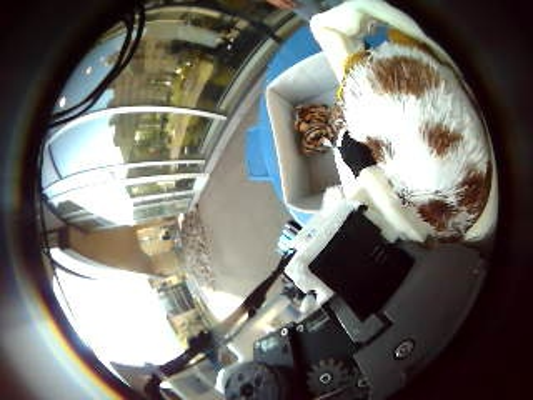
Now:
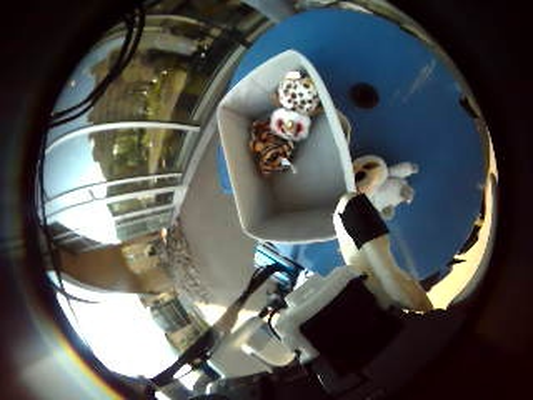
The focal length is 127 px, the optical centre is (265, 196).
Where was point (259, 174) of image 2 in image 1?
[300, 152]
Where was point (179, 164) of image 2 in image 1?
[202, 151]
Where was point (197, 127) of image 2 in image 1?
[224, 116]
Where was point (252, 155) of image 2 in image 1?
[295, 135]
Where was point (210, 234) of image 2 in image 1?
[228, 221]
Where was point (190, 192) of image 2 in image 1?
[211, 180]
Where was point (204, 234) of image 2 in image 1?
[221, 221]
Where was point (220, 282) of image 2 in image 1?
[231, 270]
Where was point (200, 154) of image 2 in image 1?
[224, 142]
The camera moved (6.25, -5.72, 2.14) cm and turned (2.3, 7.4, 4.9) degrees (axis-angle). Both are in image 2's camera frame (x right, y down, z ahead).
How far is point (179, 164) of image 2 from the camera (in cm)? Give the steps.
In image 1: (202, 151)
Lens distortion: too large to triangulate
Depth by eye ≈ 213.5 cm
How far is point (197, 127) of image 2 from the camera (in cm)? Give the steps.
In image 1: (224, 116)
Lens distortion: too large to triangulate
Depth by eye ≈ 151.6 cm
